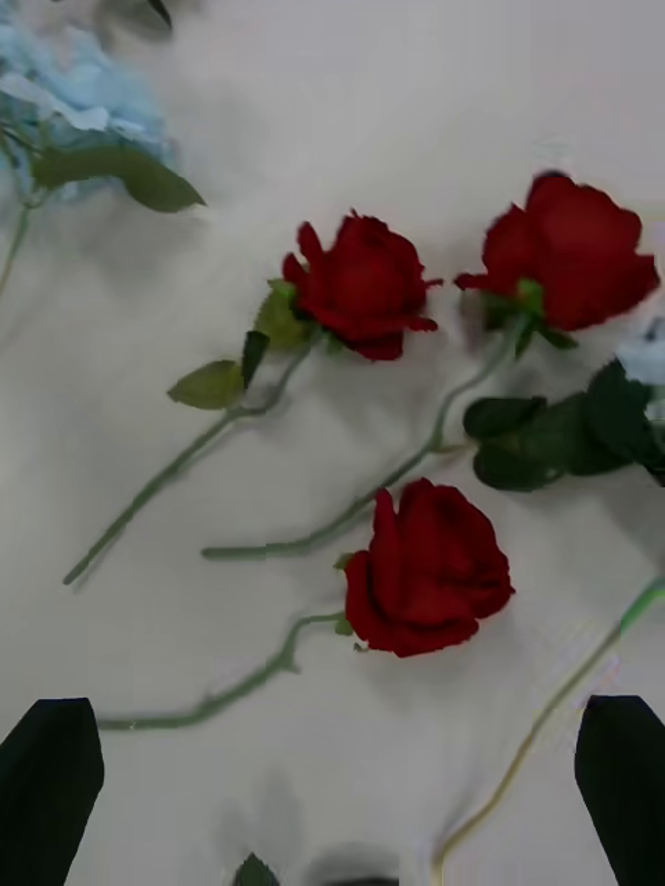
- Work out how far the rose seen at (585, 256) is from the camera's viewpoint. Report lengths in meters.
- 0.250 m
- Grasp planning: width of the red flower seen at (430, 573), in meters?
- 0.080 m
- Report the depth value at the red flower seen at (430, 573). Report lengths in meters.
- 0.248 m
